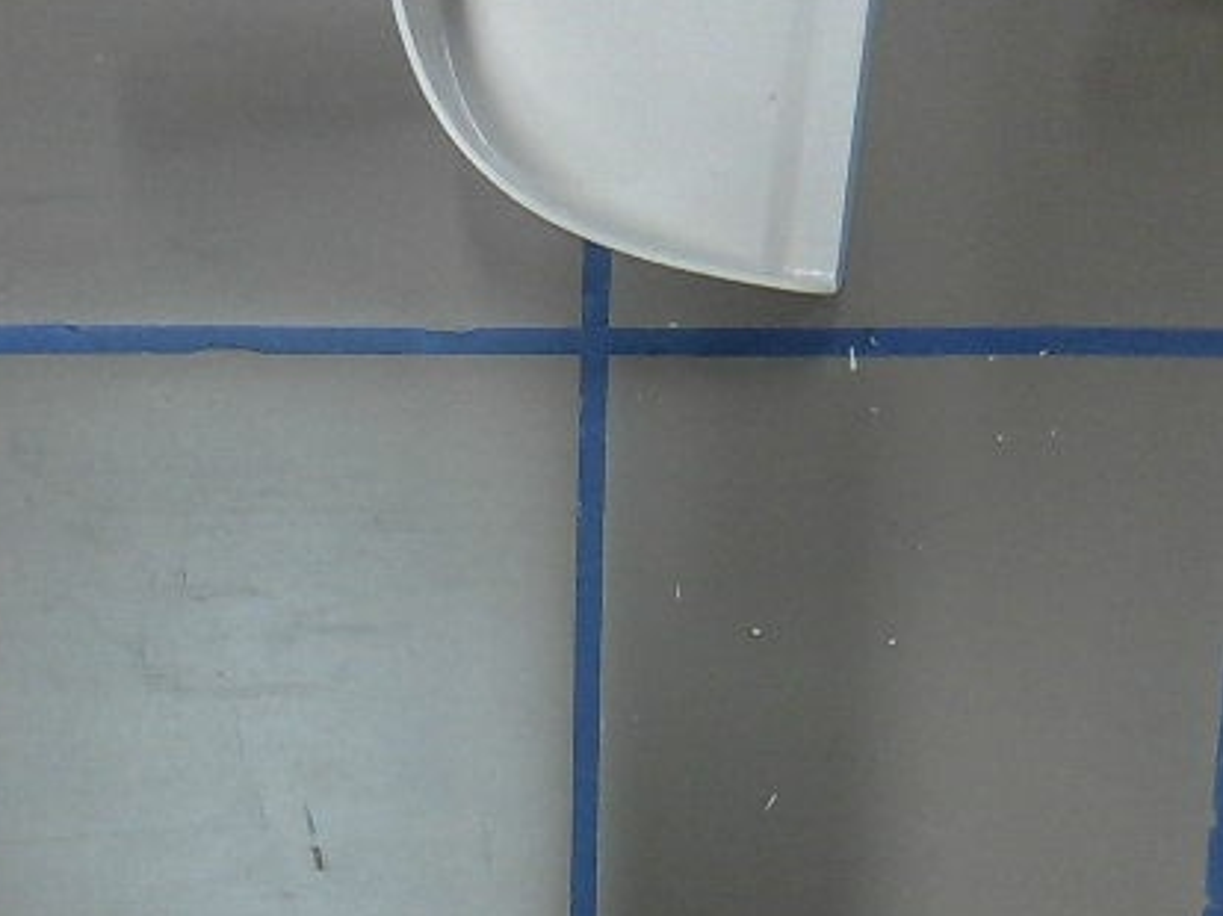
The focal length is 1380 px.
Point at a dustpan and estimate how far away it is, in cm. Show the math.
Location: (660, 104)
Endpoints: (444, 125), (855, 125)
Apparent span = 855 − 444 = 411 px
True span ≈ 14.3 cm
Depth = focal length × true span ÷ apparent span = 1380 × 14.3 ÷ 411 = 48.0 cm
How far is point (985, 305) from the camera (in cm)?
48.9
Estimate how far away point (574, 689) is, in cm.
51.6
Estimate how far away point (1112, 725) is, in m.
0.513
